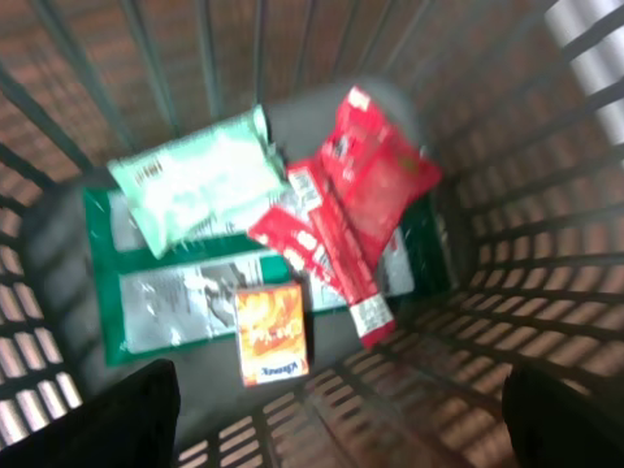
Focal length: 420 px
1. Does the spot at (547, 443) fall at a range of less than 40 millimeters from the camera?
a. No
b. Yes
a. No
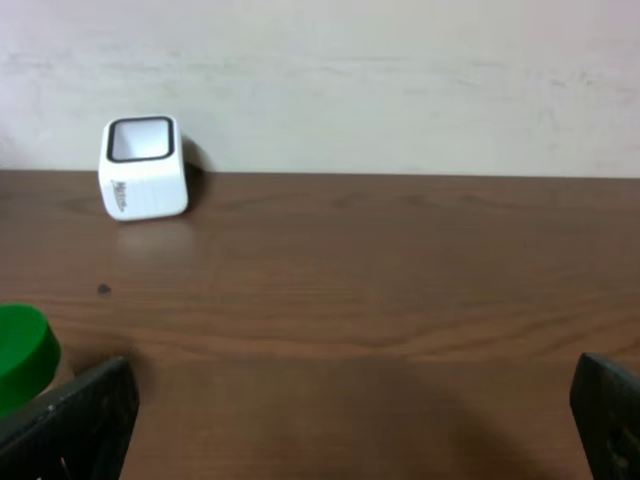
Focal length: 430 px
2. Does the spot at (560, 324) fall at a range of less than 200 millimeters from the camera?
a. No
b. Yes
a. No
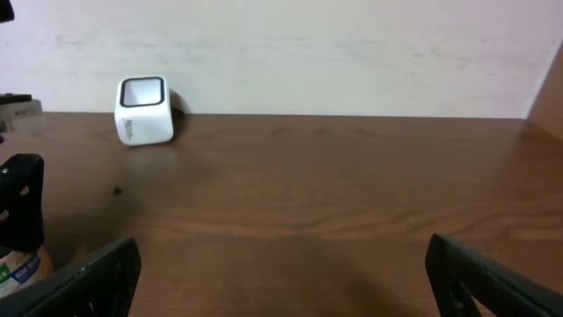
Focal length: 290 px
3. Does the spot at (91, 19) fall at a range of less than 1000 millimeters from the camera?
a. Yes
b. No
a. Yes
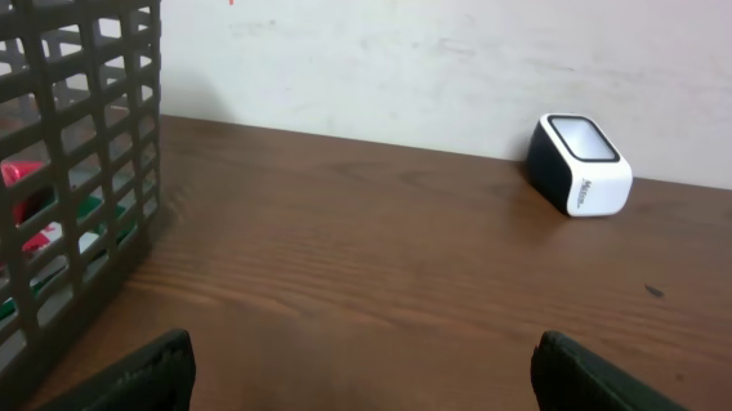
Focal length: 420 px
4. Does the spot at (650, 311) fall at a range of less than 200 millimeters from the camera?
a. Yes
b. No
b. No
